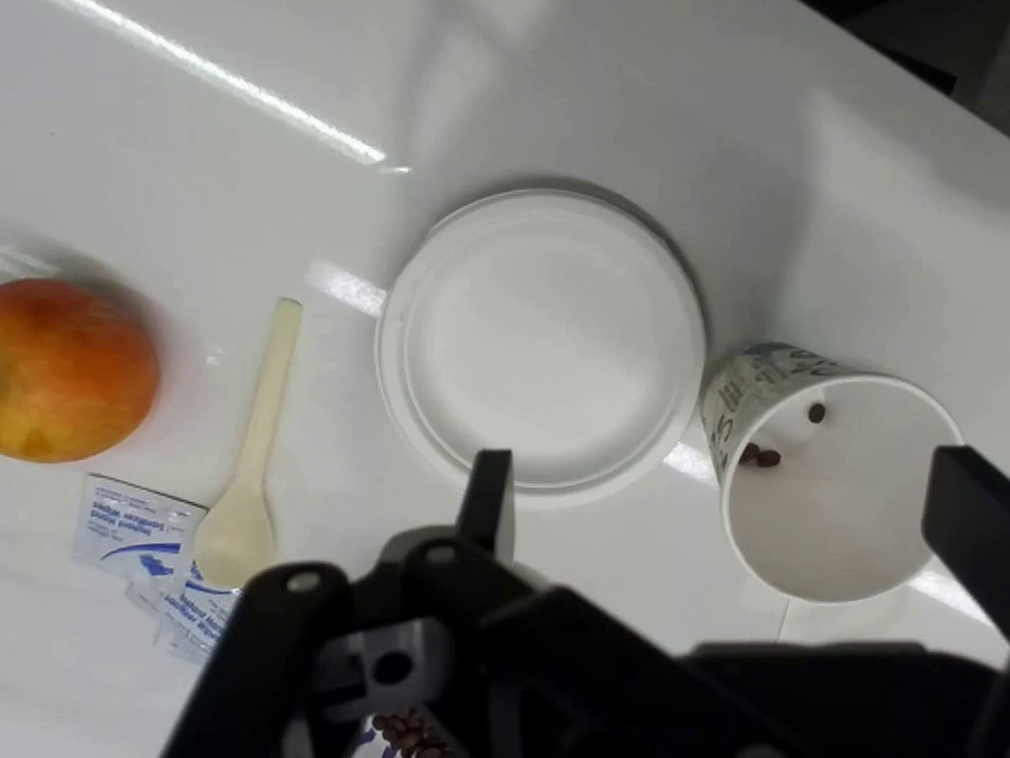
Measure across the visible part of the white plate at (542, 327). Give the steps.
Actual size ≈ 14.7 cm
Edge pixels: (389, 299), (697, 389)
Size in pixels = √((697 - 389)² + (389 - 299)²) = 321 px
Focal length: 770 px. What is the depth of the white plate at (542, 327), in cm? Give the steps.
Distance = focal length × actual size / size in pixels = 770 × 14.7 / 321 = 35.3 cm
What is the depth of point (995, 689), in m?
0.079
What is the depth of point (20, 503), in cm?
37.2
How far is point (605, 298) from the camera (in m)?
0.354
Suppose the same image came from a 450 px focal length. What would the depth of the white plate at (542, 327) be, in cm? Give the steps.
Distance = focal length × actual size / size in pixels = 450 × 14.7 / 321 = 20.6 cm
